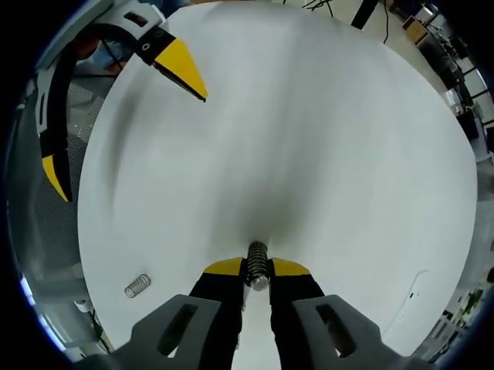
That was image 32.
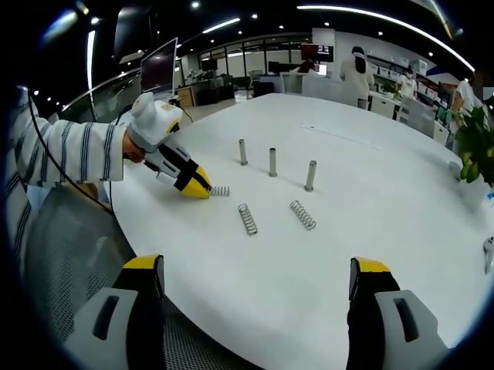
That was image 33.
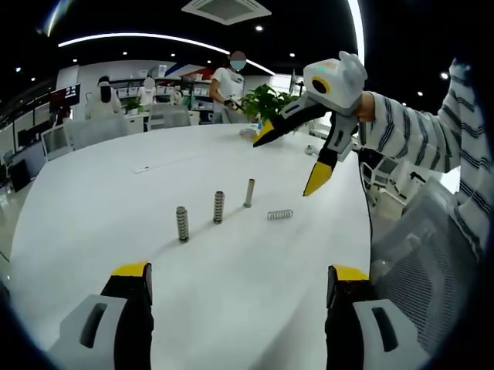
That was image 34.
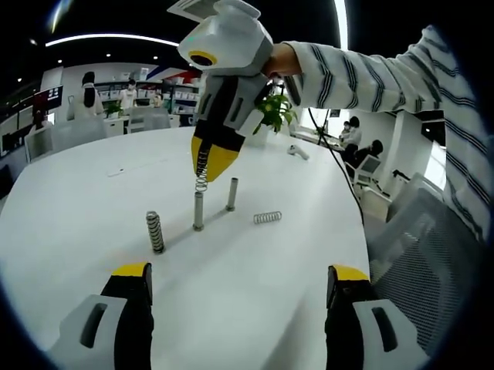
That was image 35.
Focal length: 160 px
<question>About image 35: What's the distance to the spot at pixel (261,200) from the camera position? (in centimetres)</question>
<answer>33.8</answer>
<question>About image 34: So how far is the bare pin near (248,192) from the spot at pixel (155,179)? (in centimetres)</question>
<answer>24.3</answer>
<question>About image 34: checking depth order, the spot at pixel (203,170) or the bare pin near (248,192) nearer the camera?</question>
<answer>bare pin near (248,192)</answer>
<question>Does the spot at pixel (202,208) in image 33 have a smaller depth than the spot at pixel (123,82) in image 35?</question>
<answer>Yes.</answer>
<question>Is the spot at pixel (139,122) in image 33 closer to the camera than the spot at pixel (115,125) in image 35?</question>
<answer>Yes.</answer>
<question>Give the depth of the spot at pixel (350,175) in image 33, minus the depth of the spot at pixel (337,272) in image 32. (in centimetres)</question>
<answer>16.7</answer>
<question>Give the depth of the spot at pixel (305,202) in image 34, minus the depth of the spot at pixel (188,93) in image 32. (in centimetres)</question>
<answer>22.2</answer>
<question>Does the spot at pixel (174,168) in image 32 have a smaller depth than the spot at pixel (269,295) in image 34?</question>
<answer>Yes.</answer>
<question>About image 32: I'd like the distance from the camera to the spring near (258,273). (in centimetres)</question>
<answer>8.8</answer>
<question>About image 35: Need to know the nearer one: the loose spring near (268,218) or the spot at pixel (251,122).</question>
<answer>spot at pixel (251,122)</answer>
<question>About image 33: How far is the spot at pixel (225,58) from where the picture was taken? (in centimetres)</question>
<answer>428.8</answer>
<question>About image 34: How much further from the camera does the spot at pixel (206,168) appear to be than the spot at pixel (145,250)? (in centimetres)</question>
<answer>27.3</answer>
